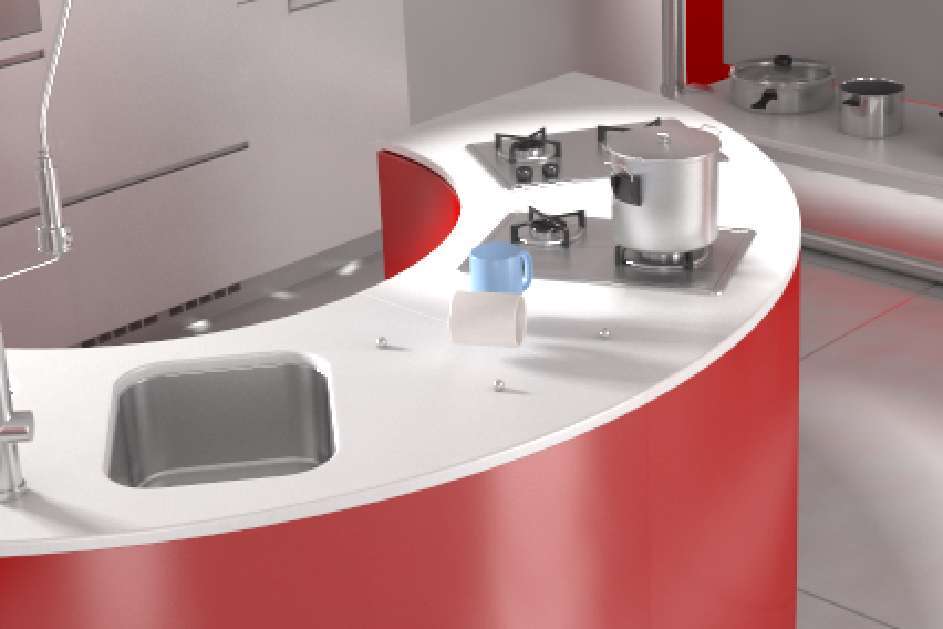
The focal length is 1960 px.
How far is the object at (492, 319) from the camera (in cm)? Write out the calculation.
Opposite edges: (449, 319), (525, 319)
True size ≈ 11.4 cm
Size in pixels = 525 - 449 = 76 px
Depth = focal length * true size / size in pixels = 1960 * 11.4 / 76 = 294.0 cm
